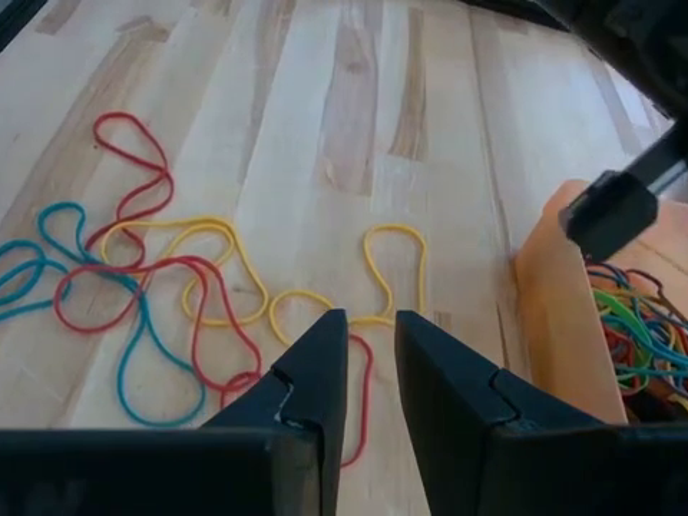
the point at (320, 268) camera range ... 0.28 m
distance between the point at (311, 112) and the point at (615, 91) ... 0.35 m
closest to lens, the point at (519, 126) or the point at (478, 242) ... the point at (478, 242)
distance between the point at (396, 138) and the point at (320, 268) ... 0.14 m
3D dist the point at (519, 126) to the point at (478, 242) ... 0.15 m
depth to the point at (132, 118) ... 0.32 m
